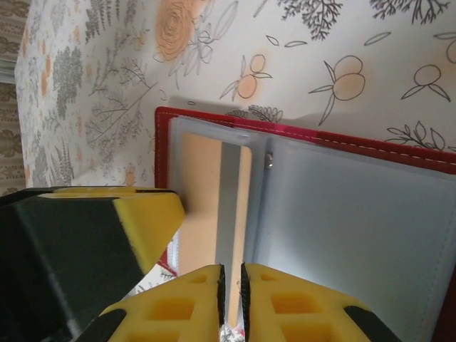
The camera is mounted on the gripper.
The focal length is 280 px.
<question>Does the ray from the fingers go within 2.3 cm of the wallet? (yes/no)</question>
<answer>No.</answer>
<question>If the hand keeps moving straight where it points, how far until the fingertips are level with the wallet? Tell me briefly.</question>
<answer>Measured along the approach axis, the fingertips are short of the wallet by 0.8 cm.</answer>
